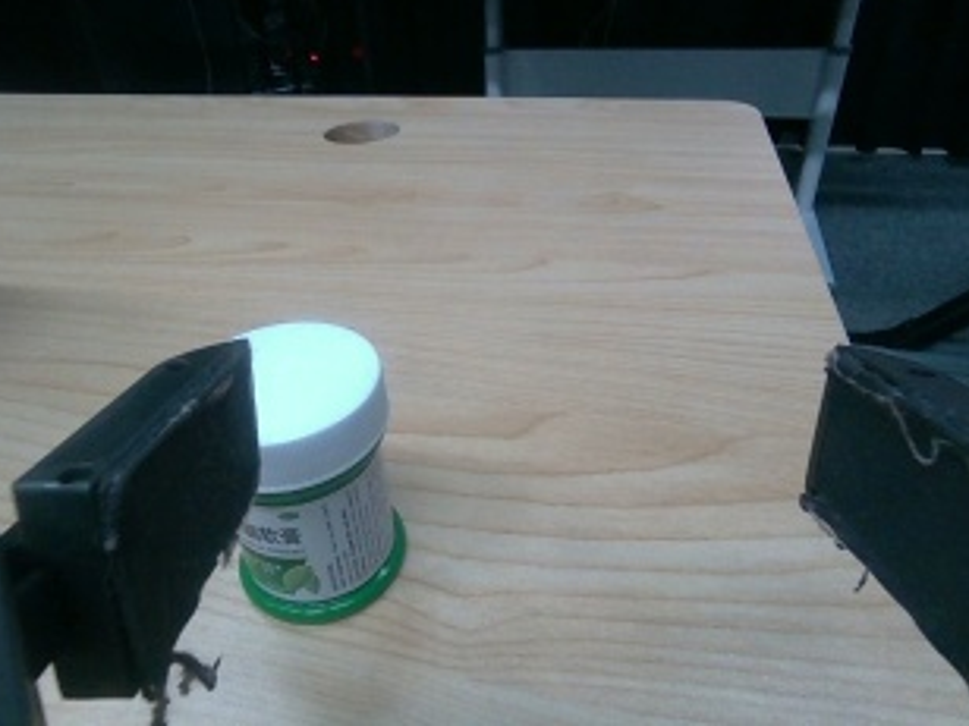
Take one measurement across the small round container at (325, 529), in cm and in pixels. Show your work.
True size: about 6.4 cm
Edges: (322, 325), (322, 620)
Apparent size = 620 - 325 = 295 px
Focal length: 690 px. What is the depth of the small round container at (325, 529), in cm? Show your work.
Depth = focal length * true size / apparent size = 690 * 6.4 / 295 = 15.0 cm
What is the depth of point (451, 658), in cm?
14.1
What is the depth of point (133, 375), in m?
0.230
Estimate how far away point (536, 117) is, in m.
0.449
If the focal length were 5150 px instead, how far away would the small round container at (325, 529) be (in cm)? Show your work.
Depth = focal length * true size / apparent size = 5150 * 6.4 / 295 = 111.7 cm
